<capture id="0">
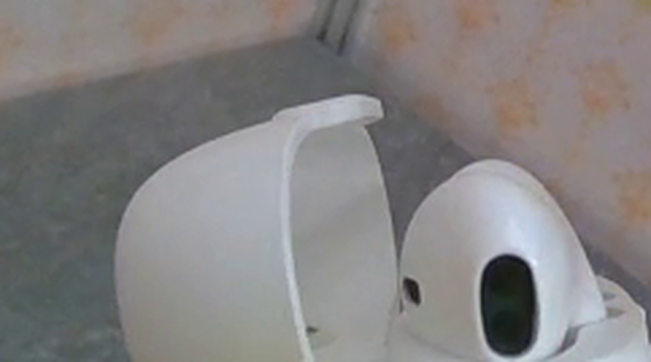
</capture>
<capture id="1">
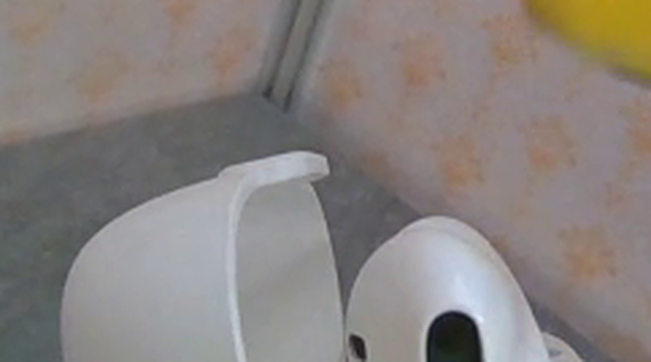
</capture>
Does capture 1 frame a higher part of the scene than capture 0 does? Yes
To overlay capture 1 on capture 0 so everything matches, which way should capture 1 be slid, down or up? Up
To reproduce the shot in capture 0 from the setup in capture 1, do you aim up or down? Down
